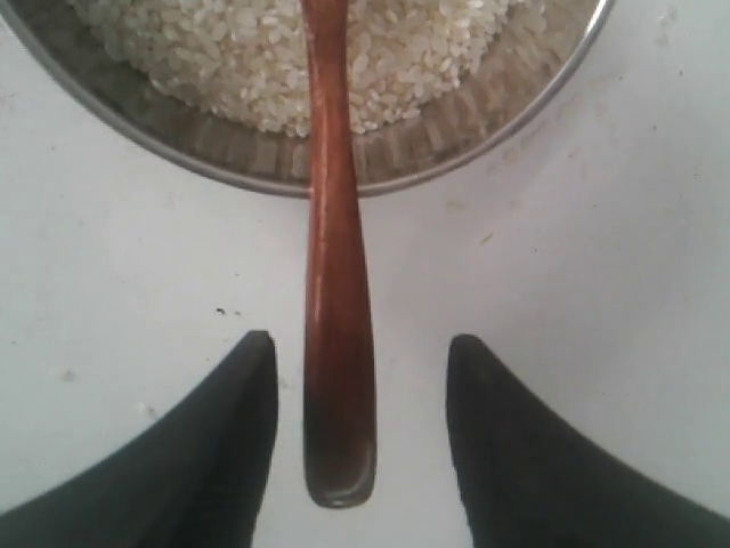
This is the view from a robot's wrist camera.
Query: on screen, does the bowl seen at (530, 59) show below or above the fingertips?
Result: above
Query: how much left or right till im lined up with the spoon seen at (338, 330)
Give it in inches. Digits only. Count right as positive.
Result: -0.2
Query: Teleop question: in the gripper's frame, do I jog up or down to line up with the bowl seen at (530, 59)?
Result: up
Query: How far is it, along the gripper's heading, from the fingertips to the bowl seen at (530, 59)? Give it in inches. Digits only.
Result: 1.7
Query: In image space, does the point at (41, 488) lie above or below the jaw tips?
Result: below
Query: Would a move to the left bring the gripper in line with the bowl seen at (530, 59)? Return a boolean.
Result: false
